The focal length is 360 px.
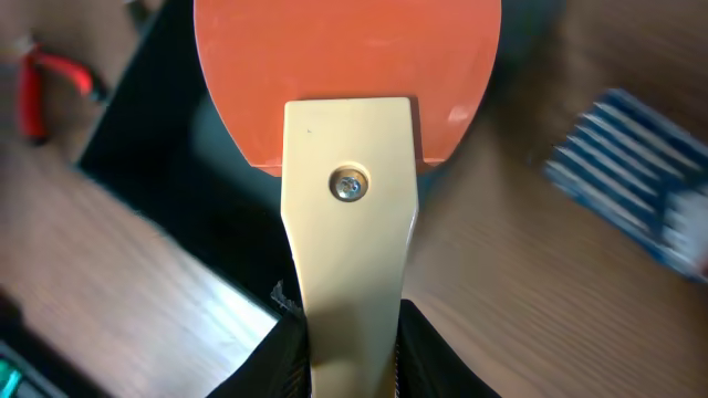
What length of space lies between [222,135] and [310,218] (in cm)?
24.0

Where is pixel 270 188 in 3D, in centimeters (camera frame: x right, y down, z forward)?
(-6.3, -0.7, 28.4)

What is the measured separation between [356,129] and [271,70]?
0.023m

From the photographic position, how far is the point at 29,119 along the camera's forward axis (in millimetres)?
308

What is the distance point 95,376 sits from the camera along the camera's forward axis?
12.09 inches

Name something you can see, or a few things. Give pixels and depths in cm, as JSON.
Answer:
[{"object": "small blue flat pack", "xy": [636, 177], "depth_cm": 24.7}, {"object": "scraper", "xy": [349, 77], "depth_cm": 7.8}]

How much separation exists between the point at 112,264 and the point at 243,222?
0.127 metres

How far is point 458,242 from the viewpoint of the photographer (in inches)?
10.41

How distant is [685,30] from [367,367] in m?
0.320

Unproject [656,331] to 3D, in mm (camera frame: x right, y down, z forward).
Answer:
(210, 92, 244)

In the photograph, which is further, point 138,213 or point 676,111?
point 676,111

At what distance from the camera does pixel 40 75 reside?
31.9 cm

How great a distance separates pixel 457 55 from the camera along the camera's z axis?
7.7cm

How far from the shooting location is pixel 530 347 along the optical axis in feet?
0.839

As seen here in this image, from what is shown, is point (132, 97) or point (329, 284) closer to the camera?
point (329, 284)

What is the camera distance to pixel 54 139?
0.316 meters

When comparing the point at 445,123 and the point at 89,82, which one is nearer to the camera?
the point at 445,123

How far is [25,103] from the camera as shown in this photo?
1.011 feet
